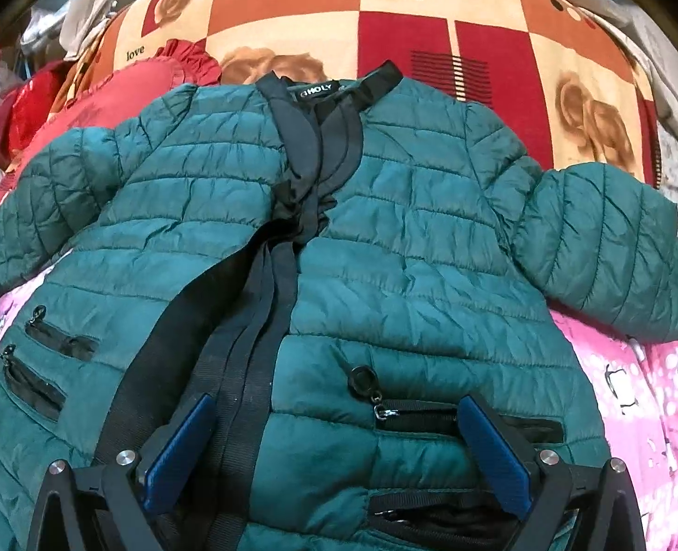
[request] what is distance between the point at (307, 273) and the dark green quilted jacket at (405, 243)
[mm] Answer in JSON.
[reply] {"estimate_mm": 86}
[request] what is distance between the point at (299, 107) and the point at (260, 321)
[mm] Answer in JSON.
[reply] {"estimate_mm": 236}
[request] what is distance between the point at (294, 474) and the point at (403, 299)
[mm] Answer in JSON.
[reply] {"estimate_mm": 110}
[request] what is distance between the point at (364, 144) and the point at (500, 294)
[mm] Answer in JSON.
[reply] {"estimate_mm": 182}
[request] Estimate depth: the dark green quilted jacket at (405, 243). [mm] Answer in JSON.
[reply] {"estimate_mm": 216}
